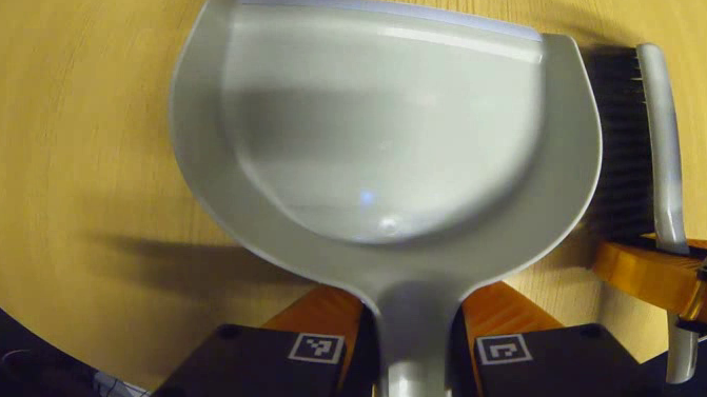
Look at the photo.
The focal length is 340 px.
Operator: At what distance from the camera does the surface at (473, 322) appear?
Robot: 93 mm
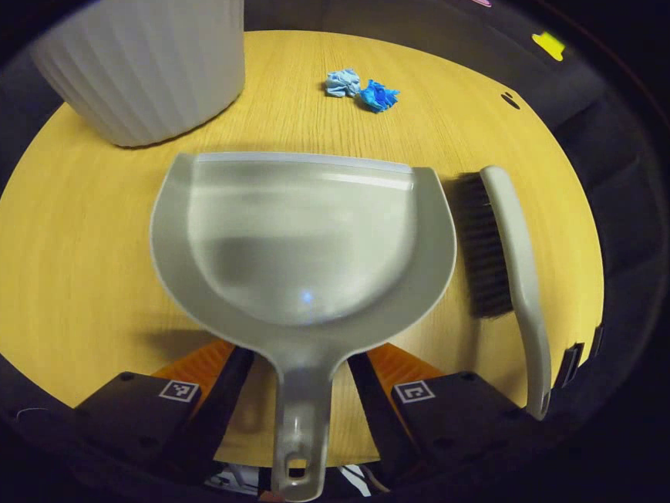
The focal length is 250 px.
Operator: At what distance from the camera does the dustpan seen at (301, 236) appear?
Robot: 161 mm
